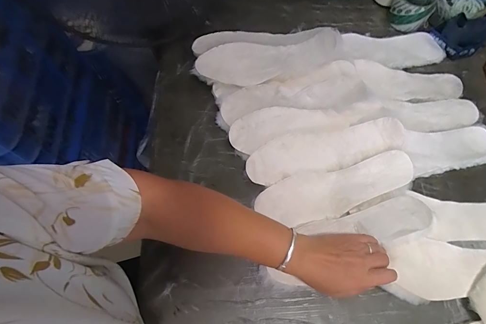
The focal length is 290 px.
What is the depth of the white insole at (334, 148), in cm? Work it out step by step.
Edges: (245, 167), (404, 131)
Physical size ≈ 27.8 cm
Apparent size = √((404 − 245)² + (167 − 131)²) = 163 px
Distance from the camera = focal length × physical size / apparent size = 290 × 27.8 / 163 = 49.5 cm
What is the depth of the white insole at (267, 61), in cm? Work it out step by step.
Edges: (194, 68), (339, 45)
Physical size ≈ 27.3 cm
Apparent size = √((339 − 194)² + (68 − 45)²) = 147 px
Distance from the camera = focal length × physical size / apparent size = 290 × 27.3 / 147 = 53.9 cm
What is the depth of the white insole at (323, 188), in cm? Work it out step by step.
Edges: (254, 210), (413, 170)
Physical size ≈ 27.1 cm
Apparent size = √((413 − 254)² + (210 − 170)²) = 164 px
Distance from the camera = focal length × physical size / apparent size = 290 × 27.1 / 164 = 47.9 cm
